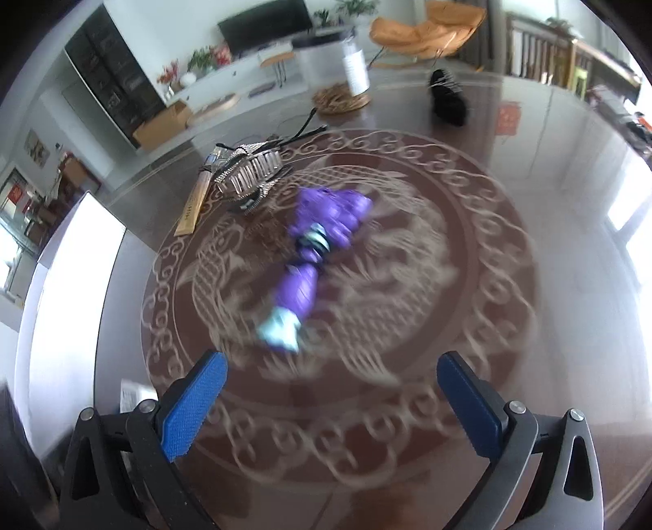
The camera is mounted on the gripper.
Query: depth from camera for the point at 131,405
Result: 0.136 metres
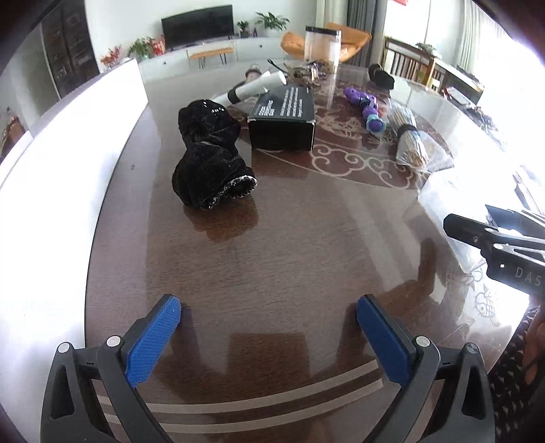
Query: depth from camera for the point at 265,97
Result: 0.181 metres
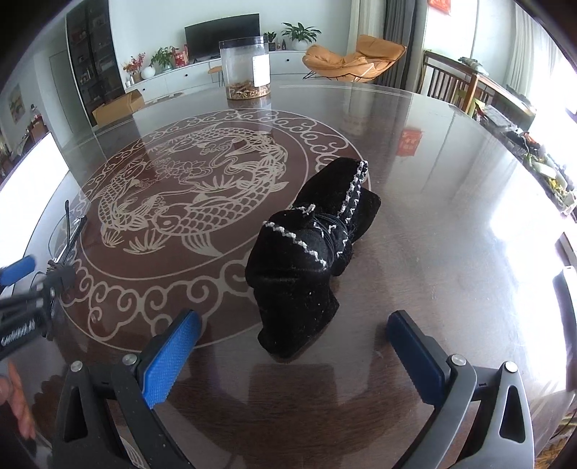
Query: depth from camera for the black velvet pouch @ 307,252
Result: 0.080 metres
